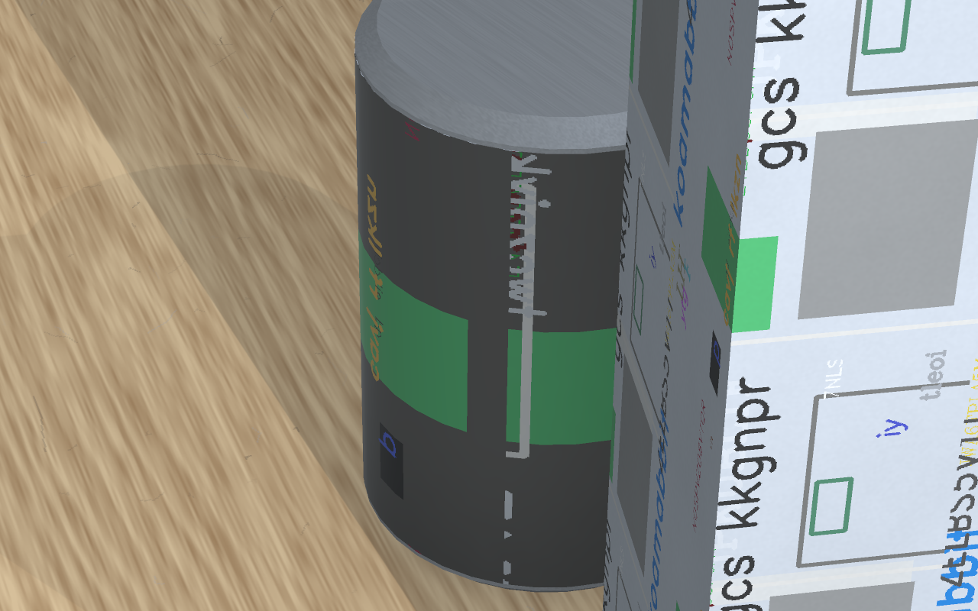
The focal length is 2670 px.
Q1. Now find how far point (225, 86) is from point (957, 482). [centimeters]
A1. 33.2

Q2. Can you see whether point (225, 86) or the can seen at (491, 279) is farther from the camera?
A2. point (225, 86)

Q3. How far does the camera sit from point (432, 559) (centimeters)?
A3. 52.3

